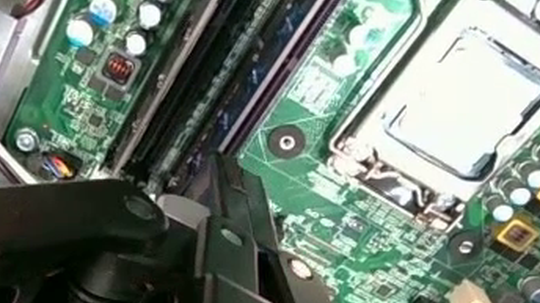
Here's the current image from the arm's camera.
Q1. Edge to edge, how wide is the square silver processor located at <474, 77>? No need to be exact.
A1. approx. 7 cm

